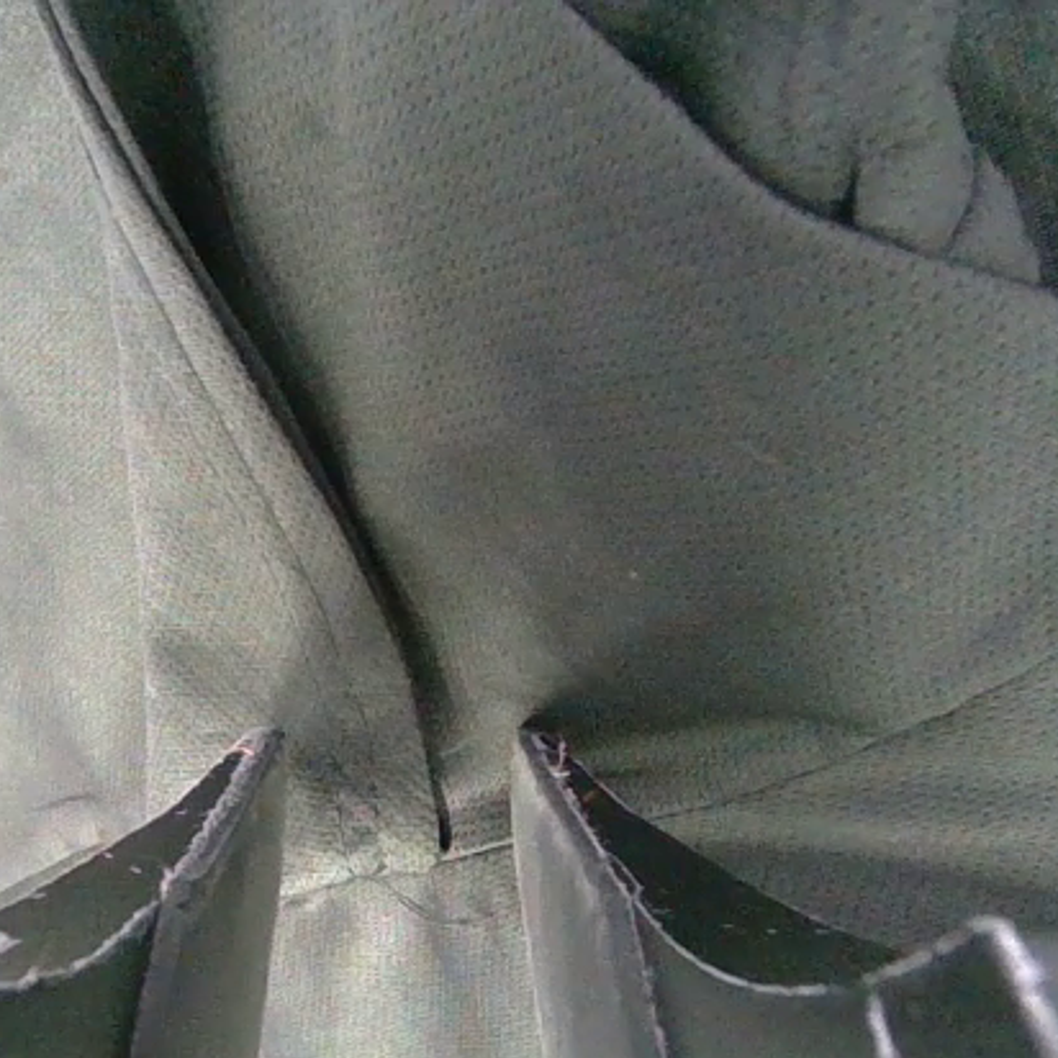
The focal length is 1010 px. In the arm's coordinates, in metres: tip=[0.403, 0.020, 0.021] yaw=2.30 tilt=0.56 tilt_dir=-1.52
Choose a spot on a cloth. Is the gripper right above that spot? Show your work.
Cloth: at (394, 383)
Where the gripper would land: (415, 735)
Gap right in the picture ≈ -0.002 m
Gap up in the picture ≈ 0.055 m
Picture right, in the arm's axes = (cos(yaw), sin(yaw)) = (cos(2.30), sin(2.30)) = (-0.666, 0.746)
Picture up, in the arm's axes = (-sin(yaw), cos(yaw)) = (-0.746, -0.666)
Move = gap right * picture right + gap up * picture up = -0.002 * (-0.666, 0.746) + 0.055 * (-0.746, -0.666) = (-0.040, -0.038) m
New position = tip + move = (0.403, 0.020) + (-0.040, -0.038) = (0.363, -0.018) m
Distance to move = sqrt((-0.040)^2 + (-0.038)^2) = 0.055 m
Lined up (within 0.02 m)? 0.055 >= 0.02, so no
